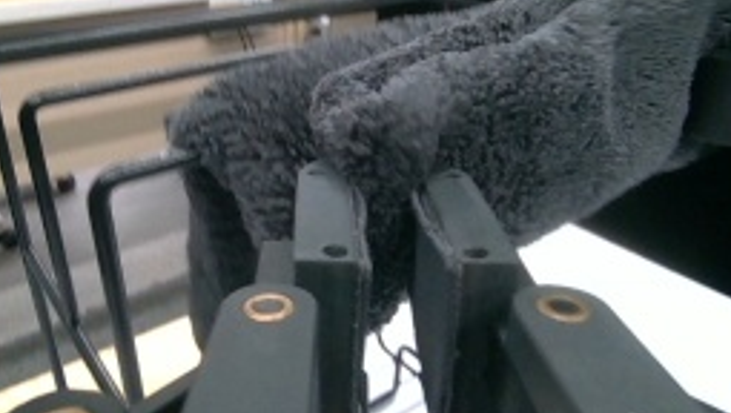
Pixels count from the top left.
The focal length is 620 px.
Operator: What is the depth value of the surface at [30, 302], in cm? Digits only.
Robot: 144.0
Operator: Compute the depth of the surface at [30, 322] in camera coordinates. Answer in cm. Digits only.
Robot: 137.5
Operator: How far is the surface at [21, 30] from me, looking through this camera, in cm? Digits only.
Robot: 113.2
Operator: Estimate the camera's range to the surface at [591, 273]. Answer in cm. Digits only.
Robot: 57.6
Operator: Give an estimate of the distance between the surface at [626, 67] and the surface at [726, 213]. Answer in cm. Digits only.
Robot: 128.0
